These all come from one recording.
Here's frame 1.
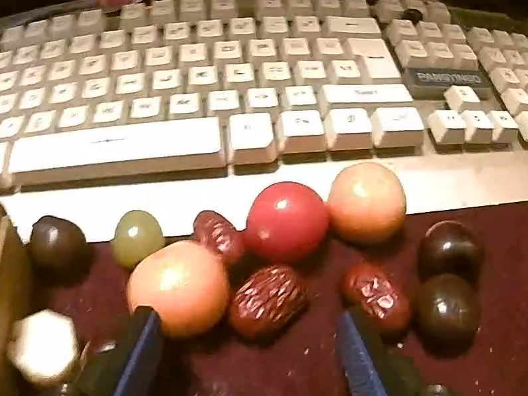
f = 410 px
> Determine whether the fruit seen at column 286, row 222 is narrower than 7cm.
Yes
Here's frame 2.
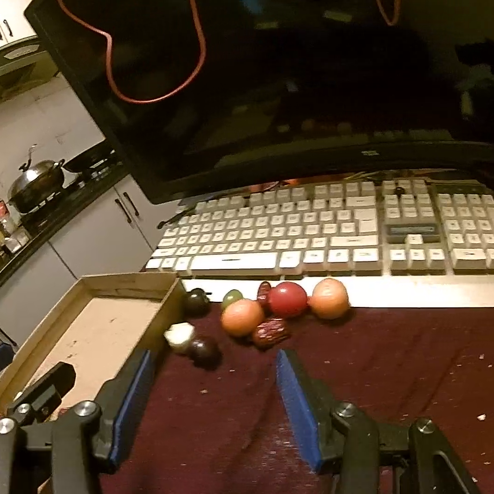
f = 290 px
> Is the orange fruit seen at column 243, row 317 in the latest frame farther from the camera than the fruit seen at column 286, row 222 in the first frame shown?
Yes
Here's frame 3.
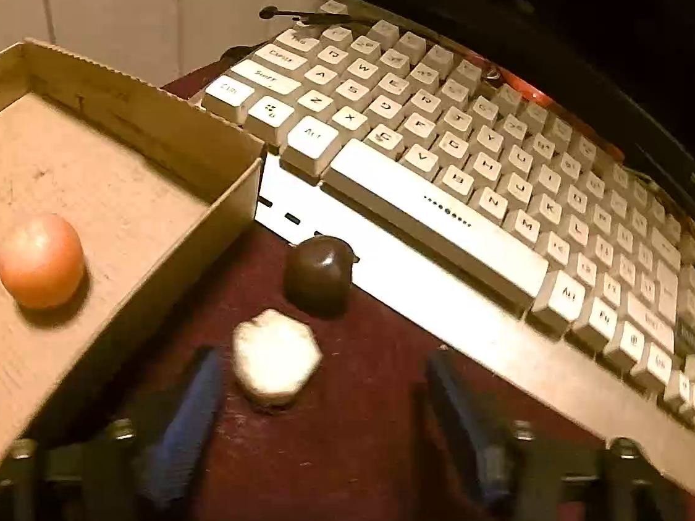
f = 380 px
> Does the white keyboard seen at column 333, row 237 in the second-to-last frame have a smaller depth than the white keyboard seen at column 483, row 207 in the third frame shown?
No
